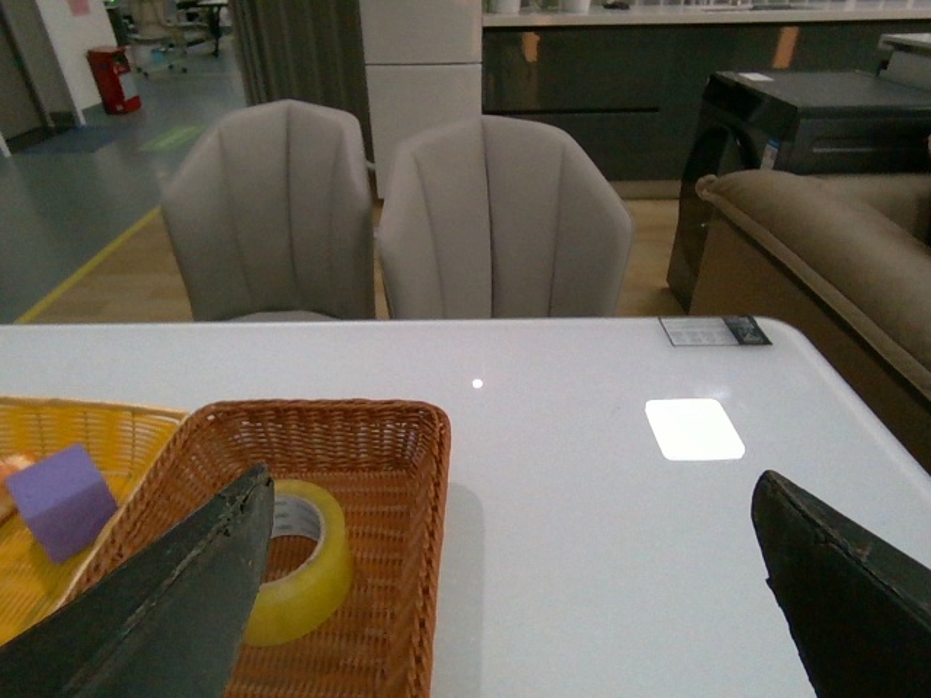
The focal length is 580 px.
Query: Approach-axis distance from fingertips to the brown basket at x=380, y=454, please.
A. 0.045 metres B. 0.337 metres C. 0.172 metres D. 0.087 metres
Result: B
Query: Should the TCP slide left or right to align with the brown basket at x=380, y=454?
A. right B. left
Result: B
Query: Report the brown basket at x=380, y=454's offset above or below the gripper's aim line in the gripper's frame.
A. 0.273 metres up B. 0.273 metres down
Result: B
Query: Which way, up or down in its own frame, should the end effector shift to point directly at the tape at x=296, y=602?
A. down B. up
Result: A
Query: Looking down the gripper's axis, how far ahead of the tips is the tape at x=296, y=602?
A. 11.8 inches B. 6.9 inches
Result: B
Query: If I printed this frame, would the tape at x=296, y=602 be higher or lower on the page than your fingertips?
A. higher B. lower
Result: B
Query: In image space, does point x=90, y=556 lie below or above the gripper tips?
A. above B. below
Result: B
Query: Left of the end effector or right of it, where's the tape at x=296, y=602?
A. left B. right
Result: A
